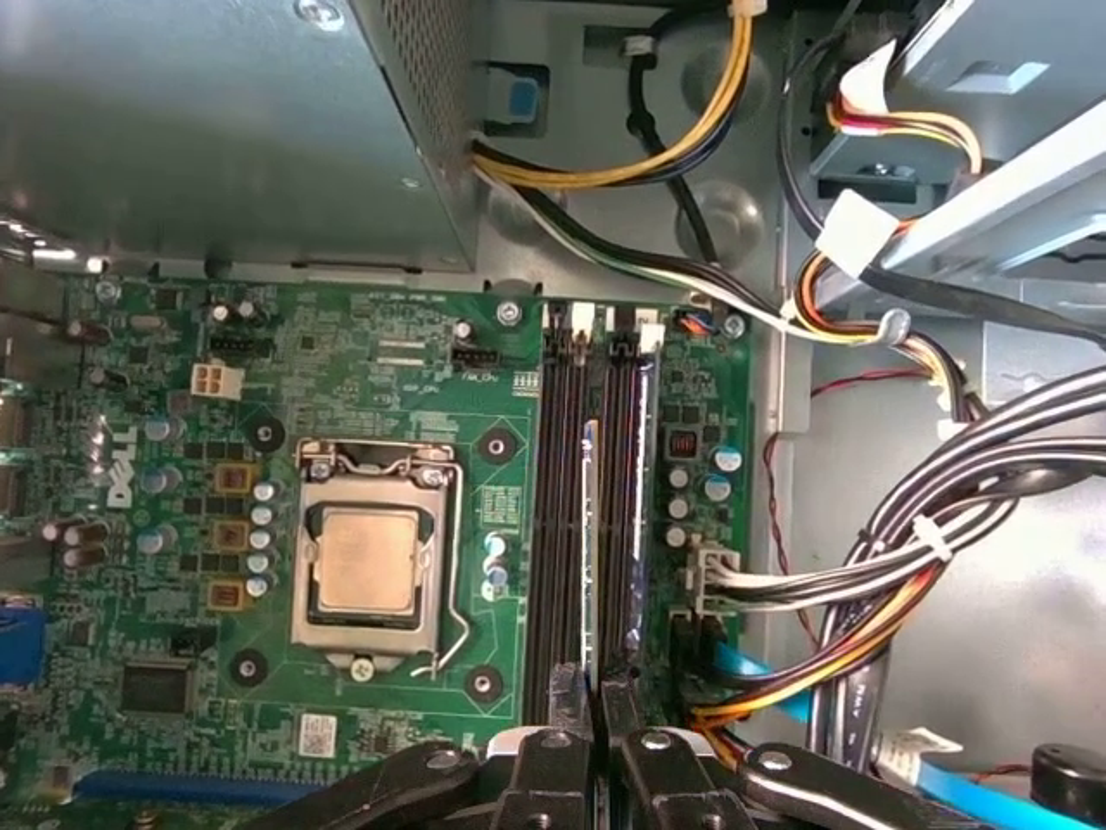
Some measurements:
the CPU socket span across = 5 cm
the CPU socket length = 7 cm
